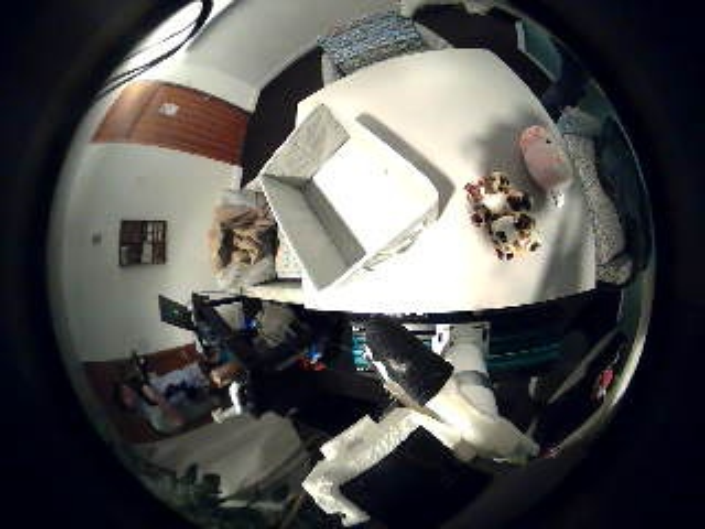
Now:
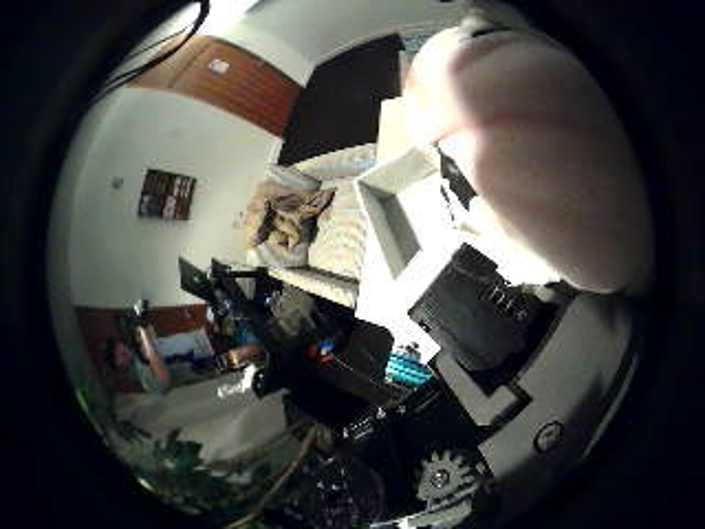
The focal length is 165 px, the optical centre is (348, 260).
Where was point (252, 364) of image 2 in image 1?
[234, 382]
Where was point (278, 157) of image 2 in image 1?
[240, 185]
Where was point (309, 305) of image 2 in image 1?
[289, 316]
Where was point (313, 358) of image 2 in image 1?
[308, 370]
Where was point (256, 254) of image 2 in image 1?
[224, 276]
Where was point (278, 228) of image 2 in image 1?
[238, 246]
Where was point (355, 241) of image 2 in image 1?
hidden
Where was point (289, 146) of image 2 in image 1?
[248, 172]
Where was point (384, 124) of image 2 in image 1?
[300, 123]
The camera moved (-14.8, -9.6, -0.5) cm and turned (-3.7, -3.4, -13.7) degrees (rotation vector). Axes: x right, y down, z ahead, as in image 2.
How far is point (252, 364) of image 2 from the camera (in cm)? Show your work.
Same point in image 1: (234, 382)
Lens distortion: too large to triangulate
Estimated depth ≈ 59.3 cm
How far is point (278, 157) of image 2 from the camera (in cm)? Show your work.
Same point in image 1: (240, 185)
Lens distortion: too large to triangulate
Estimated depth ≈ 219.2 cm
